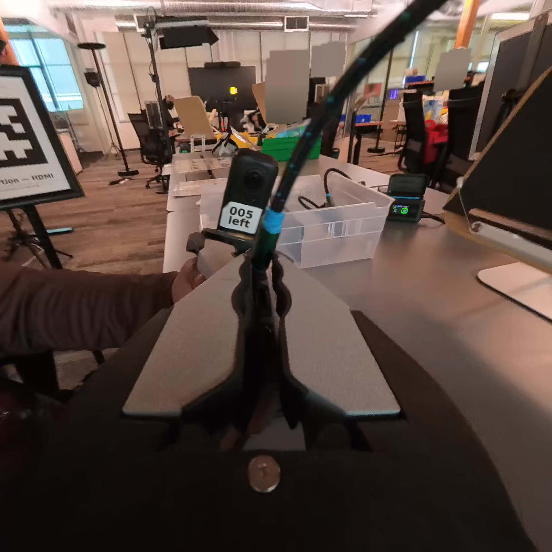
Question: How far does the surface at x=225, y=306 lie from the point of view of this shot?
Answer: 3.8 inches

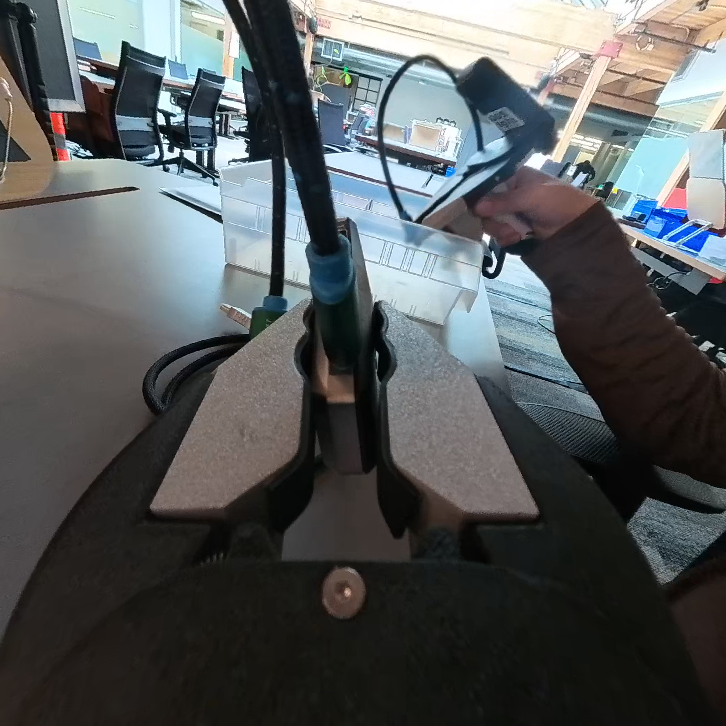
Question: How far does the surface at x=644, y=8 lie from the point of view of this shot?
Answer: 171.1 inches

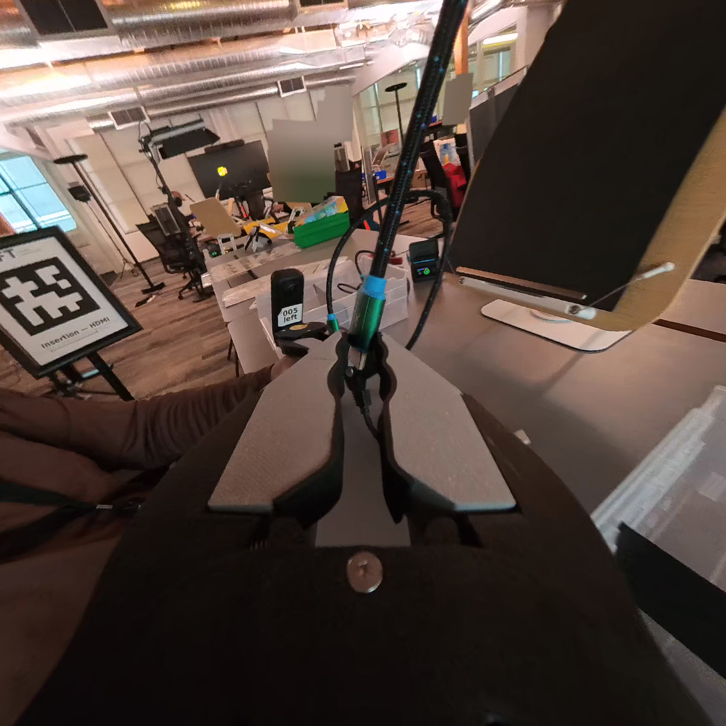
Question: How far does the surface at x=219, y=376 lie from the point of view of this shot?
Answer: 86.3 inches

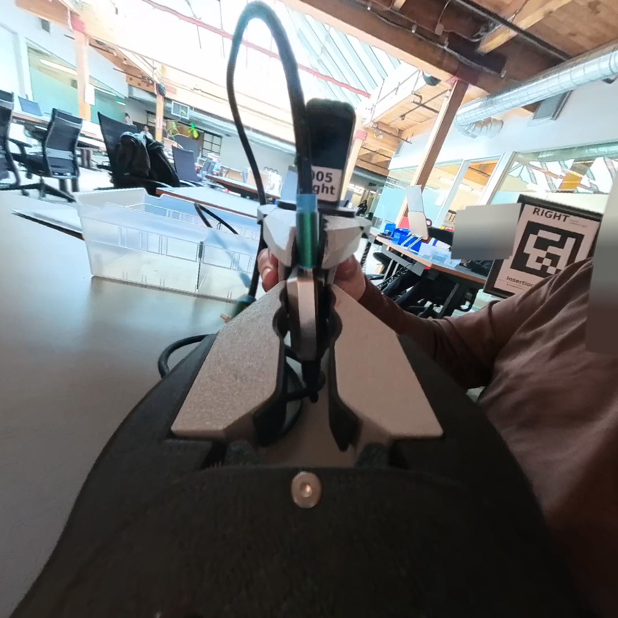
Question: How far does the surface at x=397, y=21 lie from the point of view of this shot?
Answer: 123.4 inches

